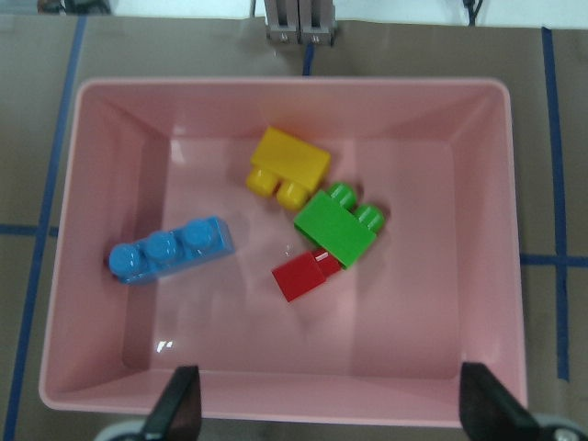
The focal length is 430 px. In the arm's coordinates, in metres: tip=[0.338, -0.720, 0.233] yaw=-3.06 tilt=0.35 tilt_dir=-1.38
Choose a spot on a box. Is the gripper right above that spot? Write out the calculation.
Box: at (368, 349)
Spot straight below the gripper: (322, 344)
Error right in the picture ≈ 0.042 m
Error up in the picture ≈ -0.005 m
Picture right, in the arm's axes = (cos(yaw), sin(yaw)) = (cos(-3.06), sin(-3.06)) = (-0.997, -0.082)
Picture up, in the arm's axes = (-sin(yaw), cos(yaw)) = (0.082, -0.997)
Move = error right · picture right + error up · picture up = 0.042 · (-0.997, -0.082) + (-0.005) · (0.082, -0.997) = (-0.042, 0.002) m
Goal = tip + move = (0.338, -0.720) + (-0.042, 0.002) = (0.296, -0.718) m
Distance to move = √((-0.042)² + 0.002²) = 0.042 m
Lined up (within 0.02 m)? 0.042 ≥ 0.02, so no
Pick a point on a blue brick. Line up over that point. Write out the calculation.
Blue brick: at (148, 259)
Spot straight below the gripper: (322, 344)
Error right in the picture ≈ -0.144 m
Error up in the picture ≈ 0.073 m
Picture right, in the arm's axes = (cos(yaw), sin(yaw)) = (cos(-3.06), sin(-3.06)) = (-0.997, -0.082)
Picture up, in the arm's axes = (-sin(yaw), cos(yaw)) = (0.082, -0.997)
Move = error right · picture right + error up · picture up = -0.144 · (-0.997, -0.082) + 0.073 · (0.082, -0.997) = (0.150, -0.061) m
Goal = tip + move = (0.338, -0.720) + (0.150, -0.061) = (0.488, -0.781) m
Distance to move = √(0.150² + (-0.061)²) = 0.162 m
Lined up already (within 0.02 m)? 0.162 ≥ 0.02, so no
